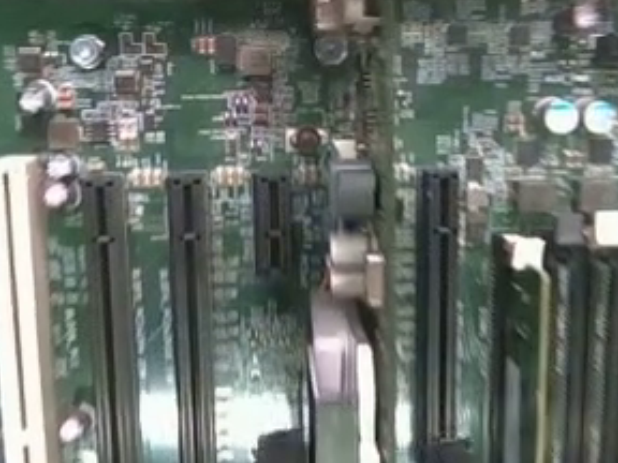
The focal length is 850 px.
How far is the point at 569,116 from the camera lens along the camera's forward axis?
0.204 metres

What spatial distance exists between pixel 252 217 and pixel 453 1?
0.073 metres

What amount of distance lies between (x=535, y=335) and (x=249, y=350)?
0.071 metres

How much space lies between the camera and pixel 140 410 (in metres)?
0.216

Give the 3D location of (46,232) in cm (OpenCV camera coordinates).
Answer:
(-6.3, 0.0, 20.5)

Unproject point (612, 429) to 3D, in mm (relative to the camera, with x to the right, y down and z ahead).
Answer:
(80, 53, 223)

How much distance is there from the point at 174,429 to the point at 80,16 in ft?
0.346

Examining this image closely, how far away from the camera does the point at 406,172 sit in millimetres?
211

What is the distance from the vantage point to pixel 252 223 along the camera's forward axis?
0.691 ft

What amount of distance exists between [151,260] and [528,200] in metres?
0.095

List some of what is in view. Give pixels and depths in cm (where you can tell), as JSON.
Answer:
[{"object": "green motherboard", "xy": [215, 123], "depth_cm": 20.6}, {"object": "gpu", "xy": [342, 444]}]

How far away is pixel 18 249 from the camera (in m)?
0.198

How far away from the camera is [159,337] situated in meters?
0.213

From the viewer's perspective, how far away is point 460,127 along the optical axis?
210 millimetres

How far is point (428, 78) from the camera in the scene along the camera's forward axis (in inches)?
8.16
